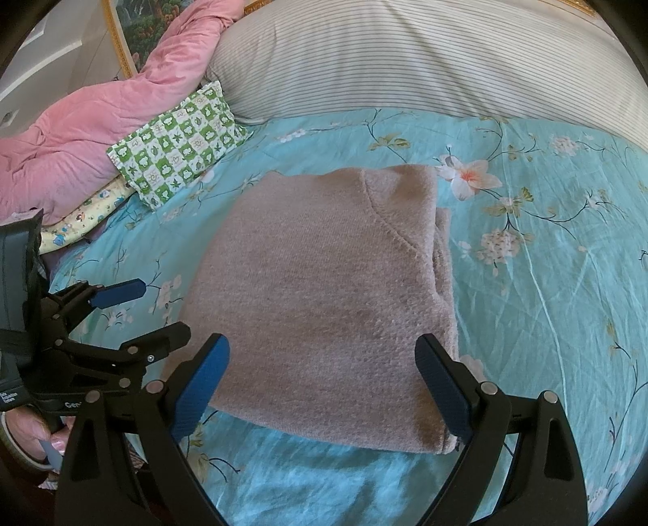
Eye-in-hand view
Order the surface at (481, 86) and the surface at (420, 411) by distance to the camera: which is closest?

The surface at (420, 411).

Order the surface at (440, 425) and the surface at (374, 244) by distance to the camera: which is closest?

The surface at (440, 425).

Order the surface at (392, 273) and the surface at (300, 264) by distance to the camera: which is closest?

The surface at (392, 273).

Are the camera and the surface at (246, 186) separated by more than 0.22m? Reply YES or NO.

YES.

What is the Euclidean distance between the surface at (420, 411) and the surface at (392, 273) (meters)?

0.090m.

